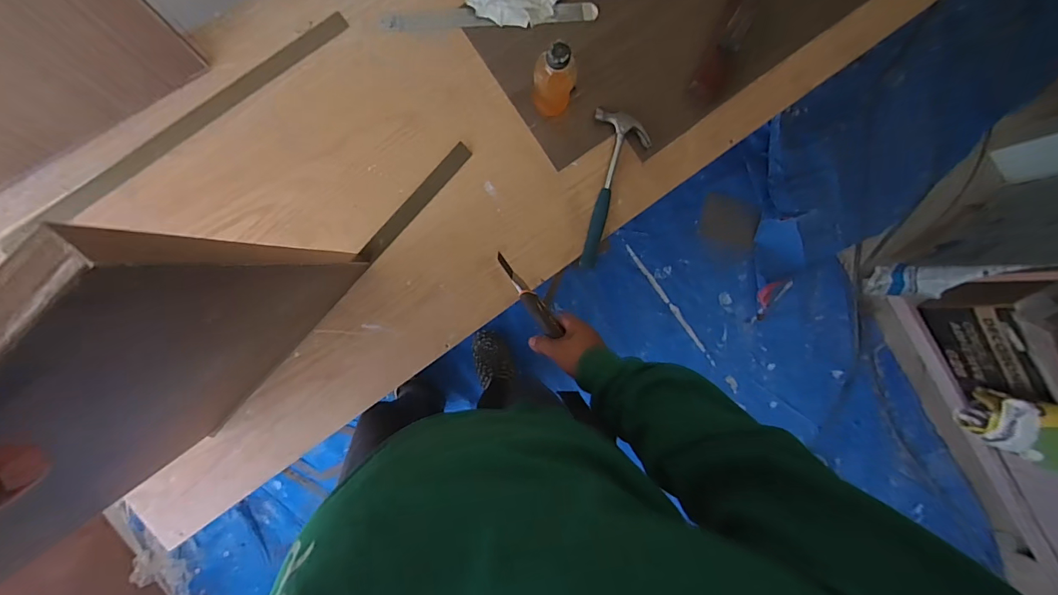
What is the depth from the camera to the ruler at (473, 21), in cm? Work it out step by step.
Edge pixels: (380, 21), (598, 13)
Real size across the view ≈ 34.0 cm
Apparent size = sqrt((598 - 380)^2 + (21 - 13)^2) = 218 px
Focal length ≈ 450 px
Distance from the camera = focal length * real size / apparent size = 450 * 34.0 / 218 = 70.2 cm
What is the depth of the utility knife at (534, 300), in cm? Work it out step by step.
Edge pixels: (498, 251), (560, 338)
Real size across the view ≈ 15.4 cm
Apparent size = sqrt((560 - 498)^2 + (338 - 251)^2) = 107 px
Distance from the camera = focal length * real size / apparent size = 450 * 15.4 / 107 = 64.8 cm
